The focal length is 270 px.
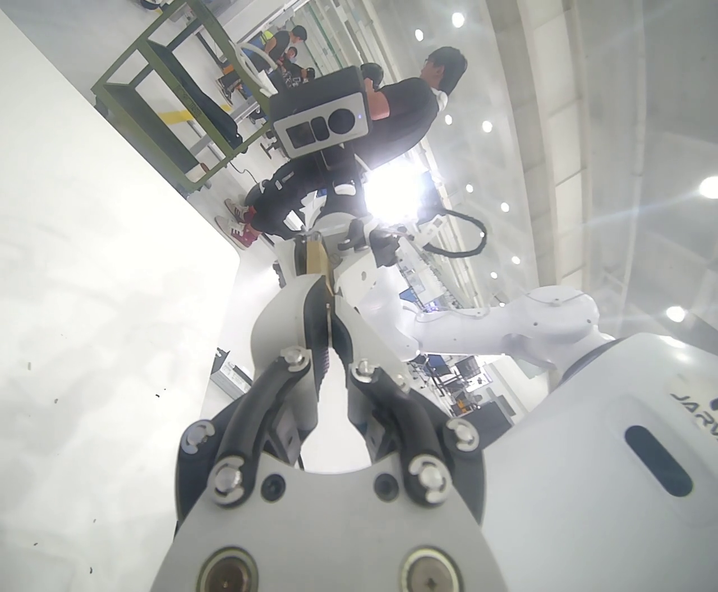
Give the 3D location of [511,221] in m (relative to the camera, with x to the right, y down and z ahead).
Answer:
(2.846, -1.294, 4.345)

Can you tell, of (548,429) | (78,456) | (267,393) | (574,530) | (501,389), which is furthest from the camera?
(501,389)

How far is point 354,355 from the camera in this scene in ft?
0.324

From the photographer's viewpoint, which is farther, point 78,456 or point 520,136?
point 520,136

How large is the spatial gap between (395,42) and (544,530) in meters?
5.618

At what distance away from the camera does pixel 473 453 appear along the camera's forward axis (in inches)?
2.64

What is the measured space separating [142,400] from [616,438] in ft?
1.589

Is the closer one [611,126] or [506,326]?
[506,326]

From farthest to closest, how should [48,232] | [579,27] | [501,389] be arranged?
[501,389] → [579,27] → [48,232]

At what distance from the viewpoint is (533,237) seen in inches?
164.56

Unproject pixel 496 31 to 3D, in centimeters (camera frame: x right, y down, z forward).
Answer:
(188.4, -321.0, 292.4)

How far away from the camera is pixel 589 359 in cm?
35.0

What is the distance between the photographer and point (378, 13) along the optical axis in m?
3.728

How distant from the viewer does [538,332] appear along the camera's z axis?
43.6 centimetres

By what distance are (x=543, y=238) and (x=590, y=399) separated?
483.4 cm

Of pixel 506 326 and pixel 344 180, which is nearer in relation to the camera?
pixel 344 180

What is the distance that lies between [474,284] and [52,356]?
224.99 inches

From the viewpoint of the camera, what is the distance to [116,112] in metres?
1.247

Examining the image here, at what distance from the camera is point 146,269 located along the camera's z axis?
1.151ft

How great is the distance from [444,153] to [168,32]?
4.149 metres

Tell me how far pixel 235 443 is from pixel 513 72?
4.640 metres

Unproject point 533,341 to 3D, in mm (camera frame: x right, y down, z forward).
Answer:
(330, 72, 444)

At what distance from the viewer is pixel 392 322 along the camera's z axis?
1.711 ft
